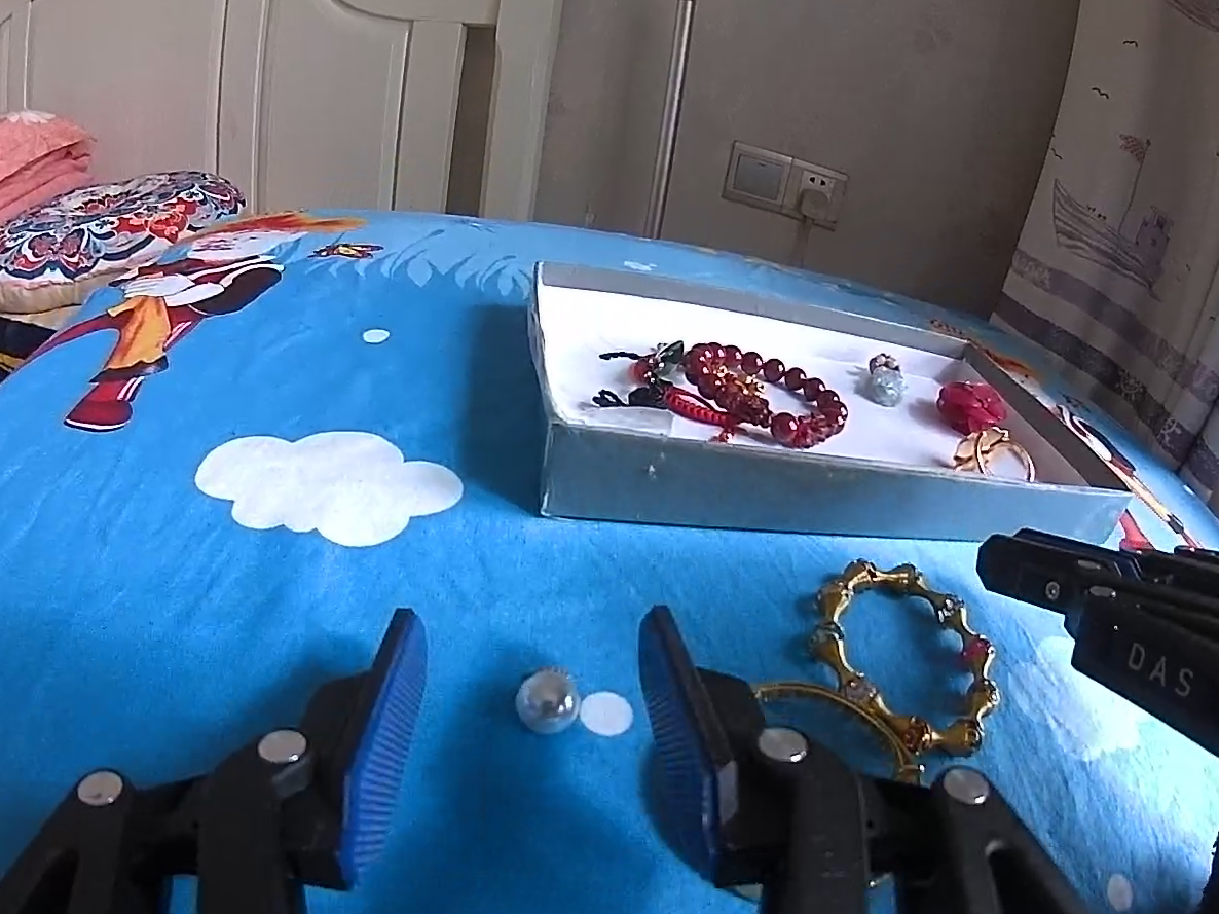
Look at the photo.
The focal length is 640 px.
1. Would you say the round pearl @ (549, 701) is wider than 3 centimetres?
No.
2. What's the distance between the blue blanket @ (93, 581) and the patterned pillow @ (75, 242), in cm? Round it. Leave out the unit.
57
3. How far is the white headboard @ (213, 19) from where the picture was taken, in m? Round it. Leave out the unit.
0.71
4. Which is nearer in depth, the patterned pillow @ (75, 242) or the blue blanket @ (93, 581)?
blue blanket
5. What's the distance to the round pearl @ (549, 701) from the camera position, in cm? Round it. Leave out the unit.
13
